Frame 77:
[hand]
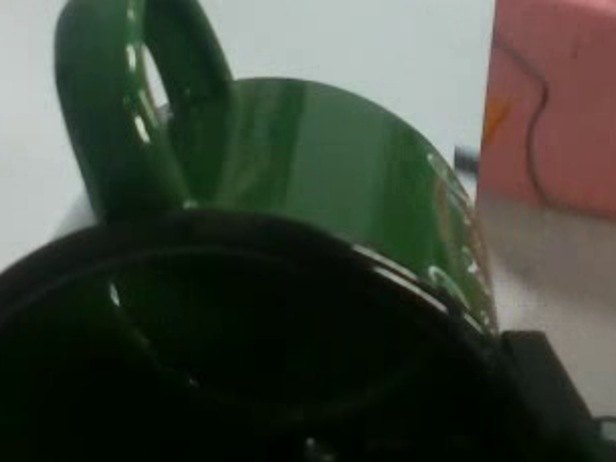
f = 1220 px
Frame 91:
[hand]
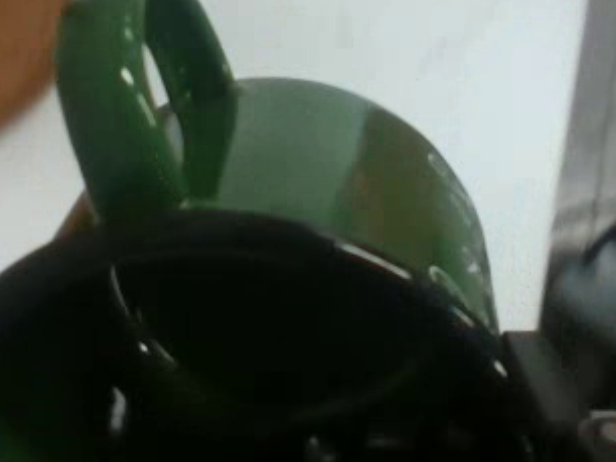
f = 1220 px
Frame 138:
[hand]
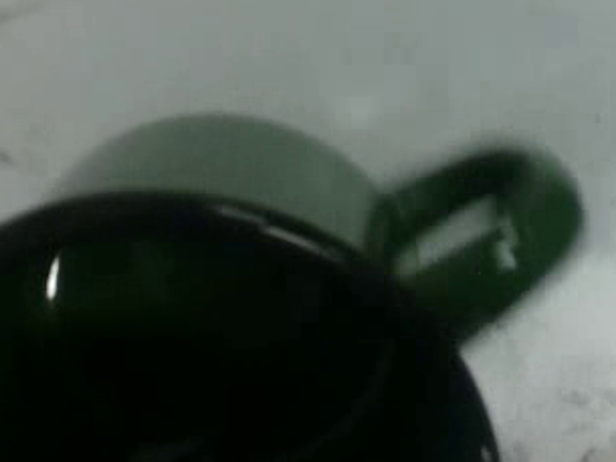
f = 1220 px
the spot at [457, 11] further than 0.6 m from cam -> no
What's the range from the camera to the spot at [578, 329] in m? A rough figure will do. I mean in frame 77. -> 1.4 m
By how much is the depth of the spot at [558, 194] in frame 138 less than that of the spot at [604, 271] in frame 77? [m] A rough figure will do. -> 1.2 m
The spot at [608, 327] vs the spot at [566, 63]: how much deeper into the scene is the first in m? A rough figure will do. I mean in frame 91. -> 0.4 m
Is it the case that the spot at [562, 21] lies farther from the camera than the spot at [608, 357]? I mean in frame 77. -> no
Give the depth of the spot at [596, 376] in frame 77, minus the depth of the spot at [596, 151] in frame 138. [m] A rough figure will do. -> 1.1 m
